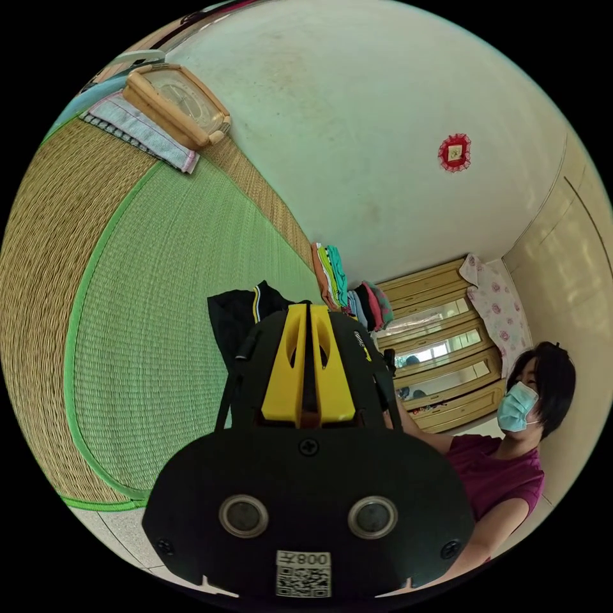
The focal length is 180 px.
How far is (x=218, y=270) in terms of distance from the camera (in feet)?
1.368

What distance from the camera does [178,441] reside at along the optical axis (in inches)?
7.65

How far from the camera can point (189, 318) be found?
0.308m

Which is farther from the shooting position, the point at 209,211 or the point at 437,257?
the point at 437,257

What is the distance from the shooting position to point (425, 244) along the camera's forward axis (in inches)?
63.85

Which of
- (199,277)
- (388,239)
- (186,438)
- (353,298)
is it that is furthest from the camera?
(353,298)

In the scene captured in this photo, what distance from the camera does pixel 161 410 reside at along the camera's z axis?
0.194 metres

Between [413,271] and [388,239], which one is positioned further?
[413,271]

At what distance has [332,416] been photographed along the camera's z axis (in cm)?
6.1

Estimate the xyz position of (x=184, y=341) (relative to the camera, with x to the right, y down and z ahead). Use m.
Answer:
(-0.229, 0.056, 0.283)

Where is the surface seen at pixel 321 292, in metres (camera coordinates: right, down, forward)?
(0.093, -0.137, 1.269)

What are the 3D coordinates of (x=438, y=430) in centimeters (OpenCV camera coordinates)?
(160.7, 147.3, 156.7)

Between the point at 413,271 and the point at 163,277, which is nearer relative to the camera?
the point at 163,277

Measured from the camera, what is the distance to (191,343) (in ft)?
0.974

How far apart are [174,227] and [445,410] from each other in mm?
2684

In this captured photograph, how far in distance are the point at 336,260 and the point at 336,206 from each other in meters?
0.384

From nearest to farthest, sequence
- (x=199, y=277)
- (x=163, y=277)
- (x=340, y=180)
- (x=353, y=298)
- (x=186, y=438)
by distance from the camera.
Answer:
(x=186, y=438)
(x=163, y=277)
(x=199, y=277)
(x=340, y=180)
(x=353, y=298)

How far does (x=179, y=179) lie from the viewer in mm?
313

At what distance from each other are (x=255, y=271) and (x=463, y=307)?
98.10 inches

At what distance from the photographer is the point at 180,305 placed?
0.963 feet

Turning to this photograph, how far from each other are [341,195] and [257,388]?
125.2 centimetres

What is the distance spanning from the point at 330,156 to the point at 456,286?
2175mm

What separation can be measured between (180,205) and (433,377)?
2.578 m
